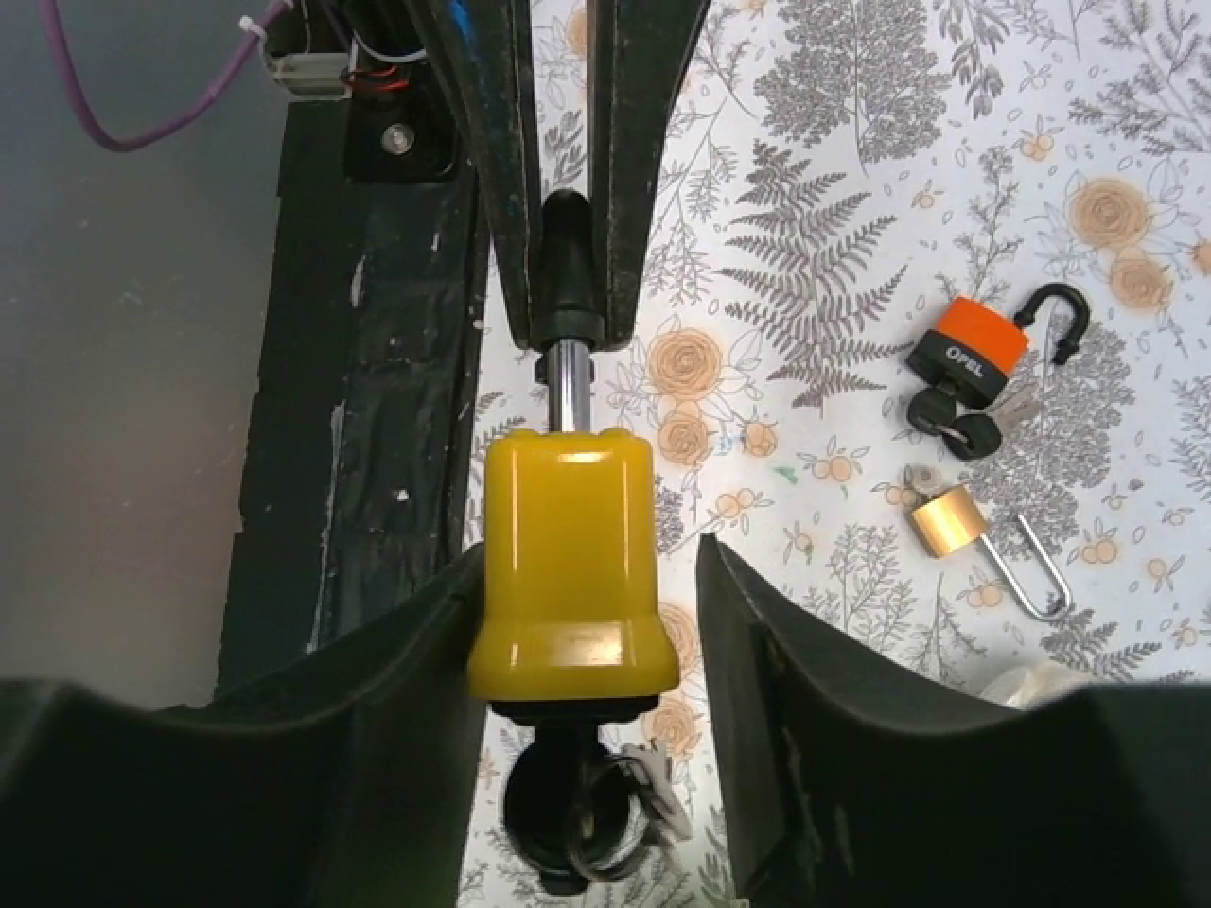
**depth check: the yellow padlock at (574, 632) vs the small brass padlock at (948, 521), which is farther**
The small brass padlock

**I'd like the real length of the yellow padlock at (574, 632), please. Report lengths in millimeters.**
34 mm

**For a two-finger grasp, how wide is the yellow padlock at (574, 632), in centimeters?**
2.2 cm

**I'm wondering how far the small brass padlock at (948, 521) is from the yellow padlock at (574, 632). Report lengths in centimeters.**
31.4 cm

